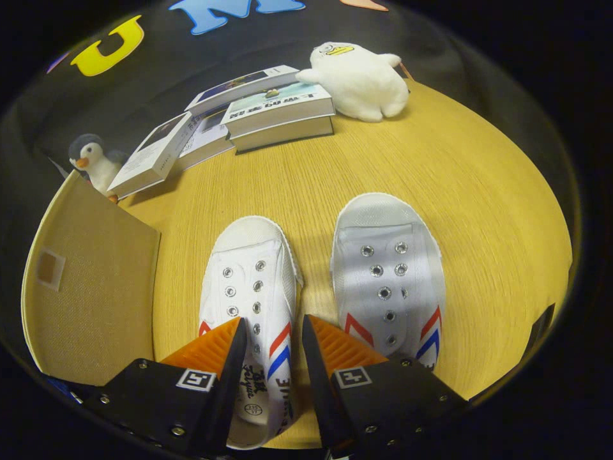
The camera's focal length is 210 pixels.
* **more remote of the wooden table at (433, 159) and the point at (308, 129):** point at (308, 129)
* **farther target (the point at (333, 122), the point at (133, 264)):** point at (333, 122)
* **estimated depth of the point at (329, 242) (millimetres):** 204
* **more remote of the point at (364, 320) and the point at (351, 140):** point at (351, 140)
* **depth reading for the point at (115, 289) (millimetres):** 150
